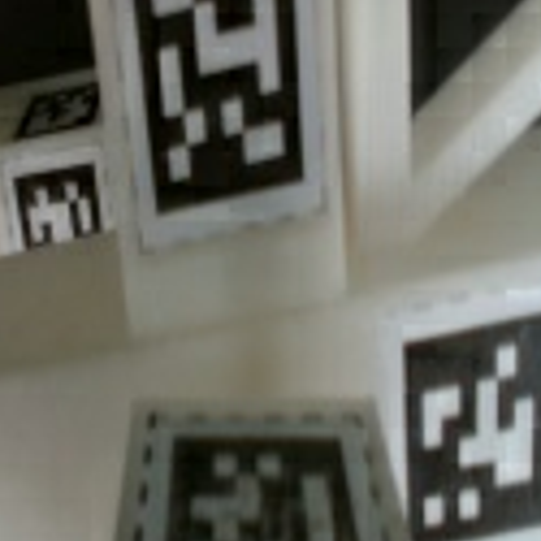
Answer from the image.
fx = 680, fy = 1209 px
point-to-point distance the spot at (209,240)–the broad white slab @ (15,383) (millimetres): 32
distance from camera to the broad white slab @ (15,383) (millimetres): 98
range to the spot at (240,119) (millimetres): 93
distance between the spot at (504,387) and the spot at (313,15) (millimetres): 42
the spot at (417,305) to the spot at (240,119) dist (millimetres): 30
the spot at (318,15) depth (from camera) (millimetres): 91
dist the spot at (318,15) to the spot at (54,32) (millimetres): 110
